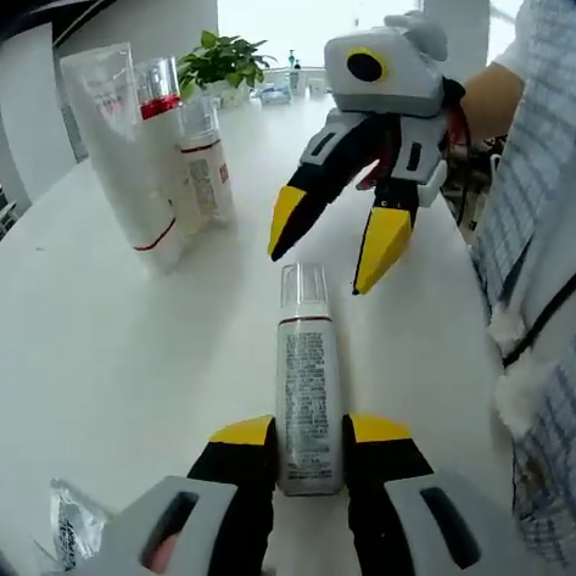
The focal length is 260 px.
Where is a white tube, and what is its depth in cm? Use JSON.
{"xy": [308, 417], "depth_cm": 9.2}
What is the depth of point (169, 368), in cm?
13.6
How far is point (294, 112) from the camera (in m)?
0.568
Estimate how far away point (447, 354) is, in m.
0.138
